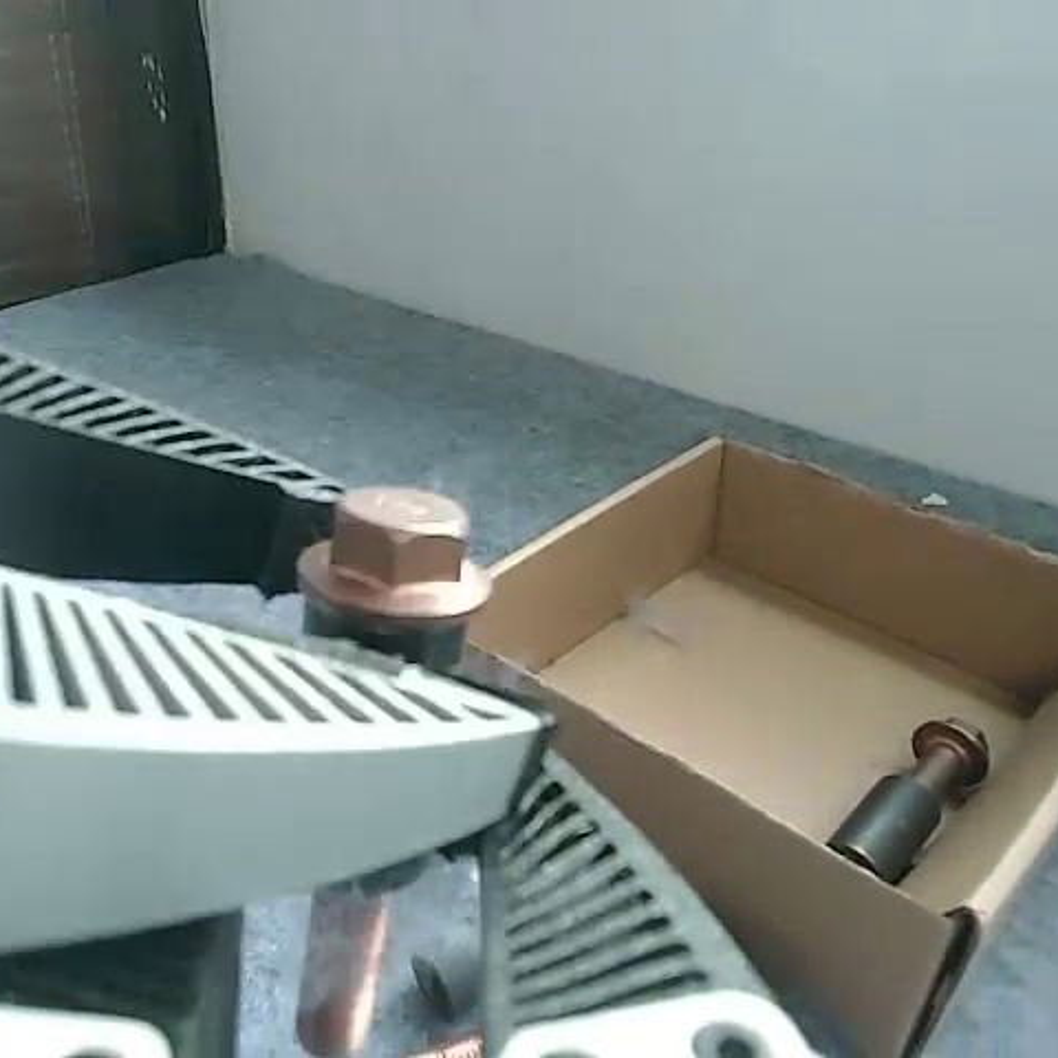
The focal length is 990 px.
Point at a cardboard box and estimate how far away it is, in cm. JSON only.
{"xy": [807, 618], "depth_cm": 35.5}
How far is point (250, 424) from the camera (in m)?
0.507
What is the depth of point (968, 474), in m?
0.445
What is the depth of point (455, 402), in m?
0.528
